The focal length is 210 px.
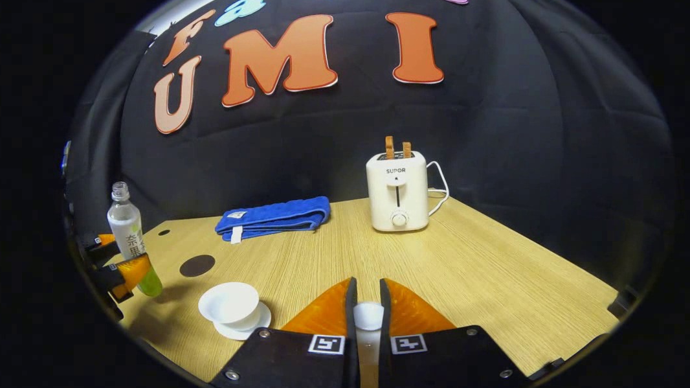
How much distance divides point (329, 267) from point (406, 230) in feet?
0.576

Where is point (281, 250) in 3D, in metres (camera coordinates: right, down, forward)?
(-0.136, 0.134, 0.410)

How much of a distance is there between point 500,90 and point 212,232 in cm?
101.8

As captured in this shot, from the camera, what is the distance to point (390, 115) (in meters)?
0.551

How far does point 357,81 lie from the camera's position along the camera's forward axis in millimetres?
510

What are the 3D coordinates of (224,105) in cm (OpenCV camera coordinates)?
(-39.3, -31.4, 52.8)

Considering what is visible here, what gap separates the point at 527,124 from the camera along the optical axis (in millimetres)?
401

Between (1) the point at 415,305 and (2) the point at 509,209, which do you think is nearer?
(1) the point at 415,305

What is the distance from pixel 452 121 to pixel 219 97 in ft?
2.481

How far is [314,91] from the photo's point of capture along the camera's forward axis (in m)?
0.522

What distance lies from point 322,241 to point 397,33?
69.0 cm

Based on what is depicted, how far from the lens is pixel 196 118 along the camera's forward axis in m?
0.535

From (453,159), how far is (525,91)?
36.8 centimetres

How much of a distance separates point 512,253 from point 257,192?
691 millimetres

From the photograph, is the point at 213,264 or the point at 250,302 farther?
the point at 213,264

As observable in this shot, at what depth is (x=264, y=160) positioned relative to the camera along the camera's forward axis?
0.605m

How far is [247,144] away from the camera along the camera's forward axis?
1.914 ft

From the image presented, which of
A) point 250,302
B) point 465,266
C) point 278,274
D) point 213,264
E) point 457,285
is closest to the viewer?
point 250,302

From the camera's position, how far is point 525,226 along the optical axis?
477mm

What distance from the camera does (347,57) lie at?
18.78 inches

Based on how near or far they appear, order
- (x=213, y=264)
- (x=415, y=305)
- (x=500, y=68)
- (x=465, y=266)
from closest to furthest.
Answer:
1. (x=415, y=305)
2. (x=465, y=266)
3. (x=213, y=264)
4. (x=500, y=68)

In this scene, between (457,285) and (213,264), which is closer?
(457,285)

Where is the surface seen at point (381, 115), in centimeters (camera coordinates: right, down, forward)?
(10.2, -25.6, 55.3)
